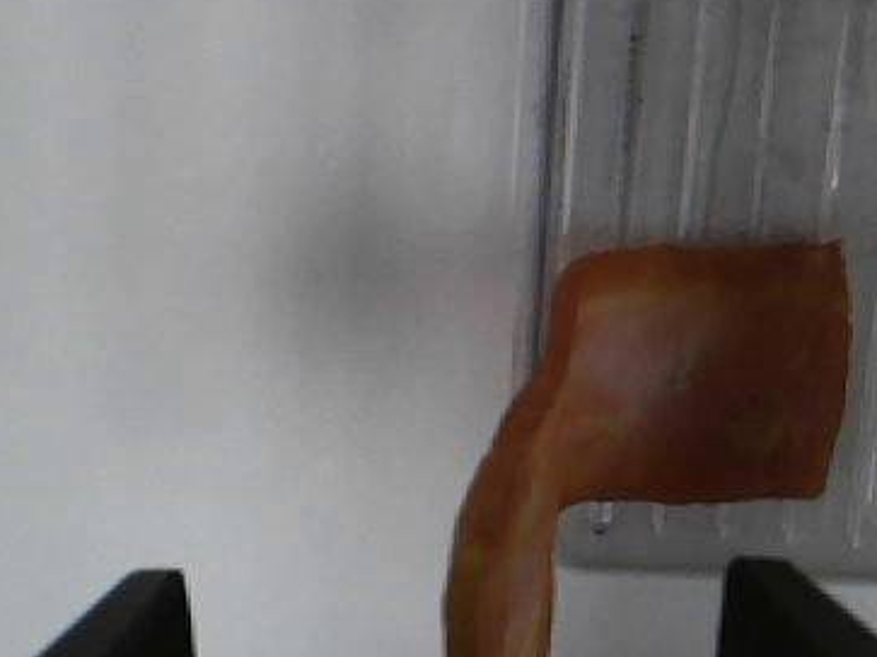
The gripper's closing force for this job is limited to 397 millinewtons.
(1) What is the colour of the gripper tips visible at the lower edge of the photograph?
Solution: The gripper tips are black.
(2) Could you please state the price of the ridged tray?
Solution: The price of the tray cannot be determined from the photograph.
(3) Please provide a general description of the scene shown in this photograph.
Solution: A thin, flexible reddish-brown piece lies partly on a greyish ridged tray and extends over its edge towards the bottom of the view. The tray rests on a pale, plain surface. Two dark gripper tips are visible at the lower left and lower right.
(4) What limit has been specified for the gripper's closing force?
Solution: The closing force is limited to 397 millinewtons.
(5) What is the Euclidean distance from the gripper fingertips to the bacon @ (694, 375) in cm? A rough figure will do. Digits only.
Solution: 9
